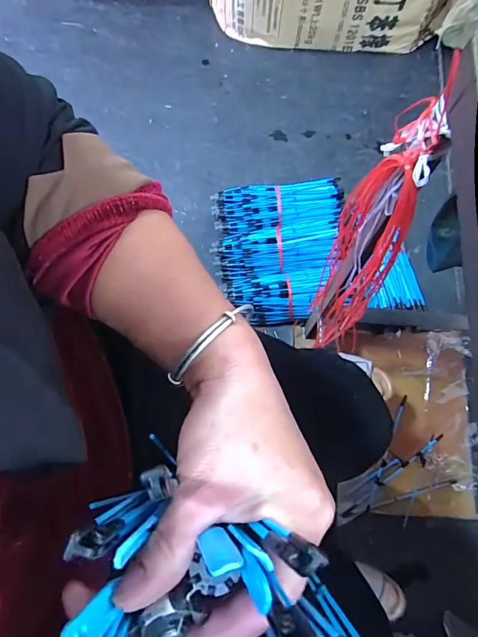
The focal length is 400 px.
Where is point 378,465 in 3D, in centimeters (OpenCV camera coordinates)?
(32.6, 34.6, 94.9)

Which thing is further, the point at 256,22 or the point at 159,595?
the point at 256,22

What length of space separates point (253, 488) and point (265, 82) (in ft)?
4.530

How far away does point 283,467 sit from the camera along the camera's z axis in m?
0.167

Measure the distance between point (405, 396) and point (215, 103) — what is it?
40.25 inches

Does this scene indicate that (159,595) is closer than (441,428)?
Yes

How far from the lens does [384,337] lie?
1.048m

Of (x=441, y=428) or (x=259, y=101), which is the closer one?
(x=441, y=428)

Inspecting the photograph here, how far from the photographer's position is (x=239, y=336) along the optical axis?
200 mm

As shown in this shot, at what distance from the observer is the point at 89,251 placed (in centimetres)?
21.2

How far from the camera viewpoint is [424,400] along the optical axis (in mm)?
1009

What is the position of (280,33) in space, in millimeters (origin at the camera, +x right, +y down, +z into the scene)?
(129, -896, 1270)

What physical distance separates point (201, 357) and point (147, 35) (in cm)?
155.2

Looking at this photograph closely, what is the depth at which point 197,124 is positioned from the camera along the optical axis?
1.229m

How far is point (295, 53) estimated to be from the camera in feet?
4.307

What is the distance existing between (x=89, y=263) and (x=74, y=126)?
0.077 metres

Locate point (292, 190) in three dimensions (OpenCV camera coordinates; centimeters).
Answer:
(13.7, -32.8, 103.6)

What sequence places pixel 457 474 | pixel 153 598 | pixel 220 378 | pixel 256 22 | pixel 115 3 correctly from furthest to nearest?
pixel 115 3 → pixel 256 22 → pixel 457 474 → pixel 220 378 → pixel 153 598

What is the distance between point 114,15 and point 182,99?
466mm

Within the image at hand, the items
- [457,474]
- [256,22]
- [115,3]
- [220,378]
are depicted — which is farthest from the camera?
[115,3]

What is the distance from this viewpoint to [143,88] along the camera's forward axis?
4.395ft

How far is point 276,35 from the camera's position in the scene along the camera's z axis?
4.187ft

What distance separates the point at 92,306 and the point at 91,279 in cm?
1.8
